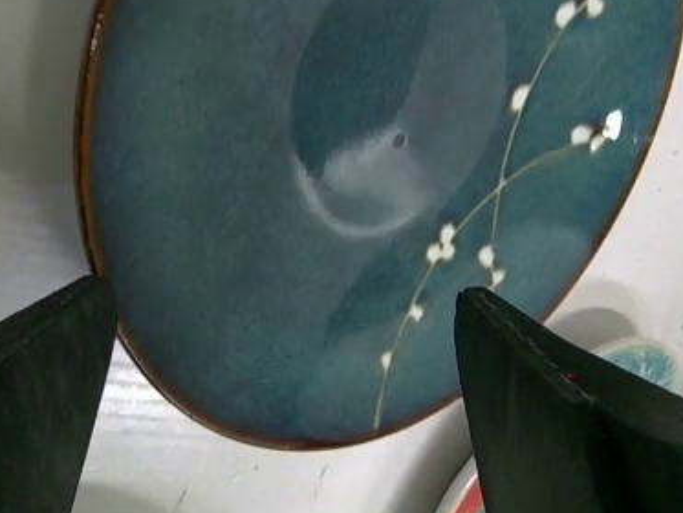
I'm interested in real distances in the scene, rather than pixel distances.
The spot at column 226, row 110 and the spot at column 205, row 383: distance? about 7.1 cm
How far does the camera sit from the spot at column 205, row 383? about 18.8 cm
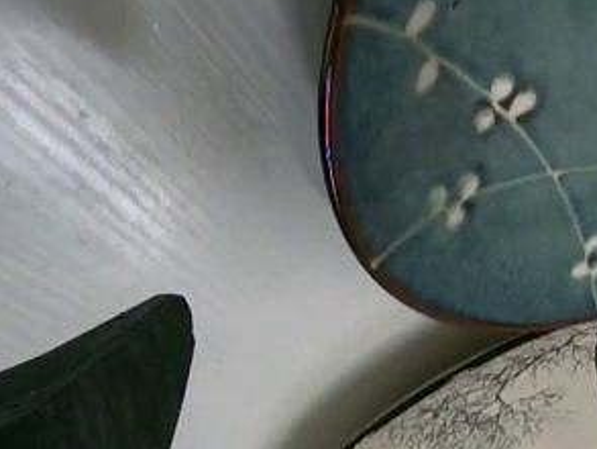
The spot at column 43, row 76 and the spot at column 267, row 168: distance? about 5.5 cm
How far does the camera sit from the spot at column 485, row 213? about 20.9 cm
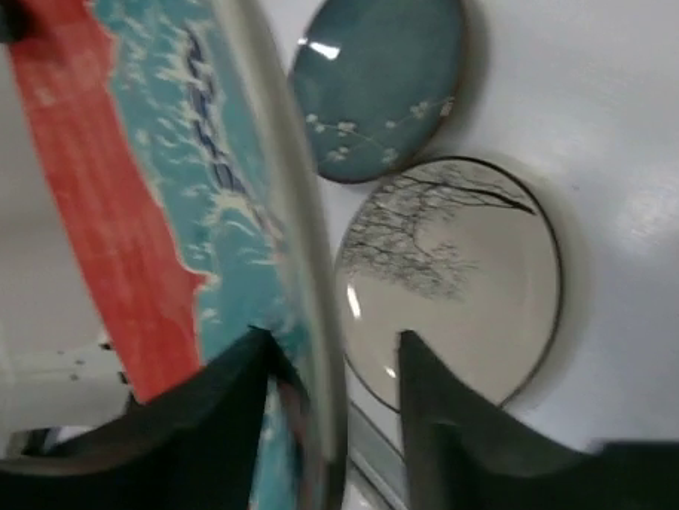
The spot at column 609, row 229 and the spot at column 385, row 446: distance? about 26.2 cm
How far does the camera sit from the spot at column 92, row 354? about 52.8 cm
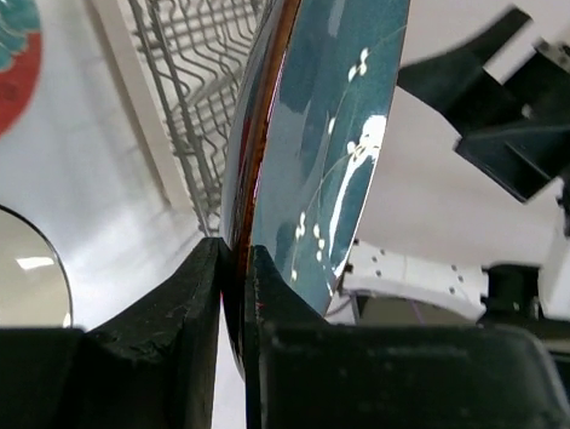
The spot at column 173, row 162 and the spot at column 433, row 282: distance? about 39.0 cm
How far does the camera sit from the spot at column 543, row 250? about 89.6 cm
